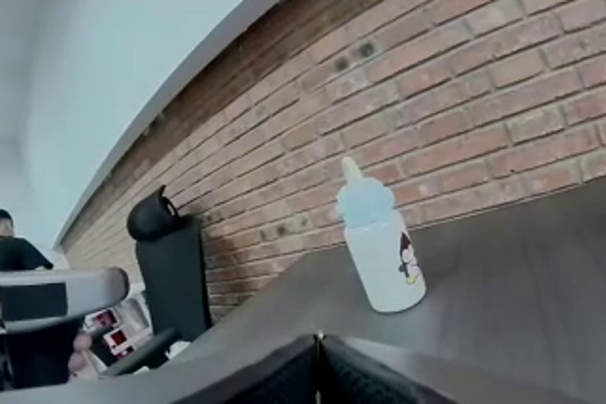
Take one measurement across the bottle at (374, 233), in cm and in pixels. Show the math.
True span: about 8.3 cm
Endpoints: (346, 245), (404, 222)
Span in the image = sqrt((404 - 346)^2 + (245 - 222)^2) = 62 px
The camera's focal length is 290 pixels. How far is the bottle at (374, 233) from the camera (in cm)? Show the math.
Depth = focal length * true span / span in the image = 290 * 8.3 / 62 = 38.8 cm
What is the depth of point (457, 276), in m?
0.395
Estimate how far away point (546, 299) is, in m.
0.263
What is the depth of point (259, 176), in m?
0.866
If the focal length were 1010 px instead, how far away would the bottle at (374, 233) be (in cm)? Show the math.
Depth = focal length * true span / span in the image = 1010 * 8.3 / 62 = 135.2 cm
